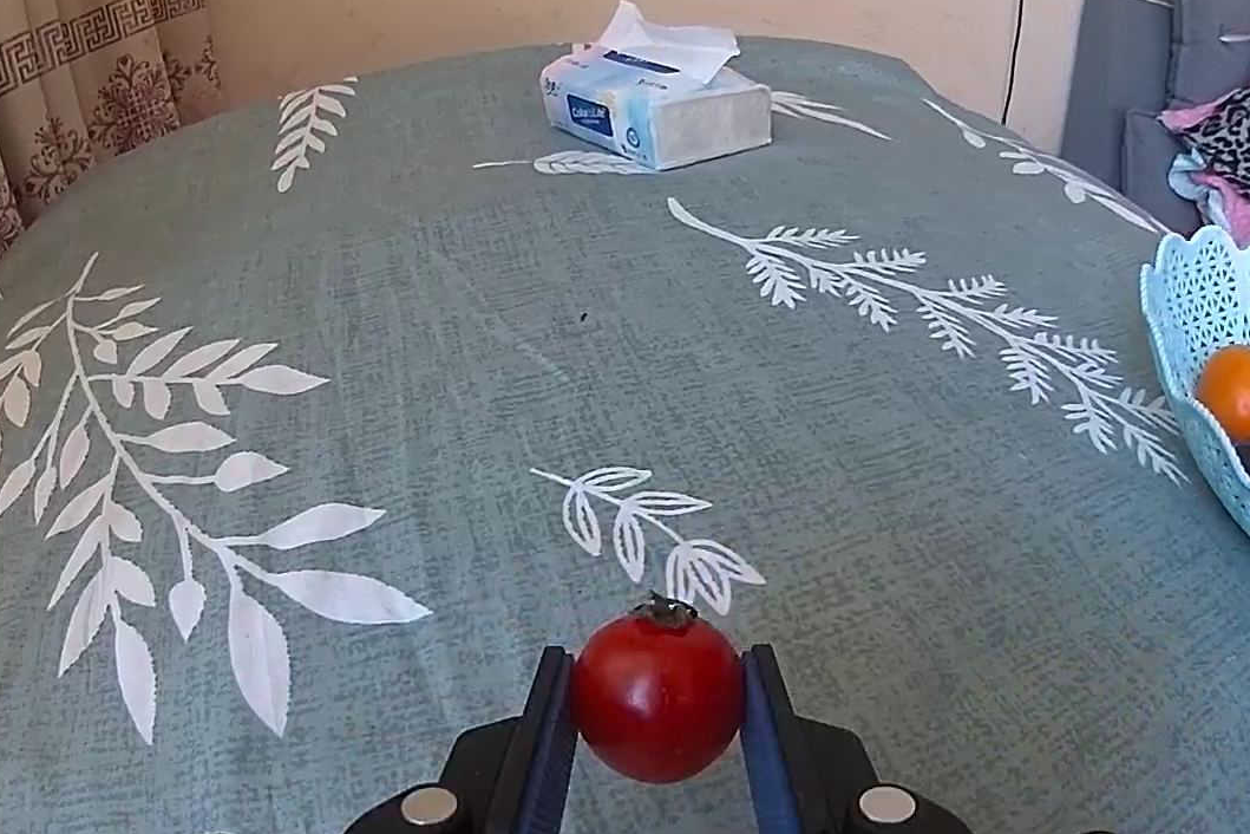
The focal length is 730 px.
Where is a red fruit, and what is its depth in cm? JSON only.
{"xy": [656, 704], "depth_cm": 10.7}
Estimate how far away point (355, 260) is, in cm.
31.3
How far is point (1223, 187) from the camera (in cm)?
102.0
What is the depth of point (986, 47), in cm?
117.8
